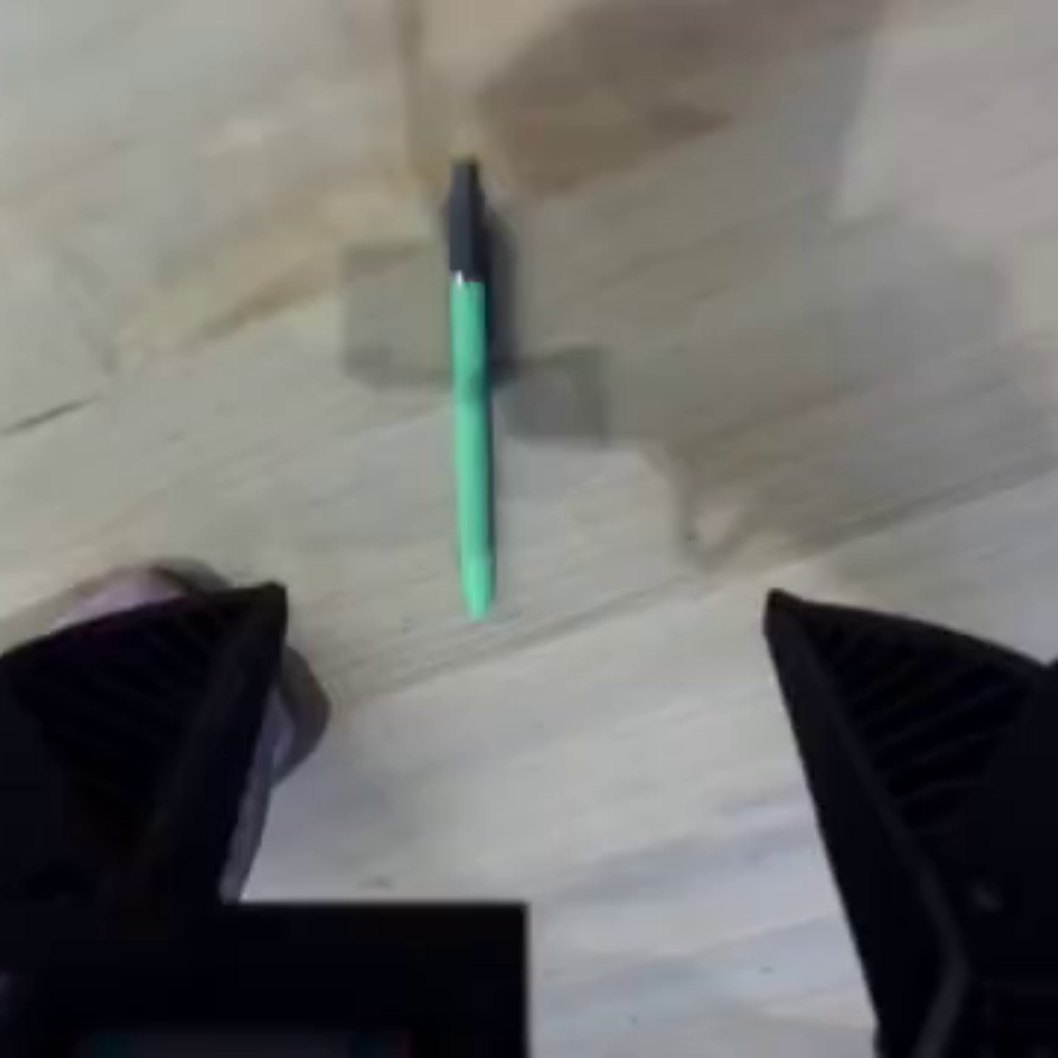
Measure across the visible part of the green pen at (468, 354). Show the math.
True size ~ 14.8 cm
Edges: (465, 160), (474, 618)
Size in the image = sqrt((474 - 465)**2 + (618 - 160)**2) = 458 px
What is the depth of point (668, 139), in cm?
30.5
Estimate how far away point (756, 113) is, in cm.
30.1
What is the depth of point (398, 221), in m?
0.321
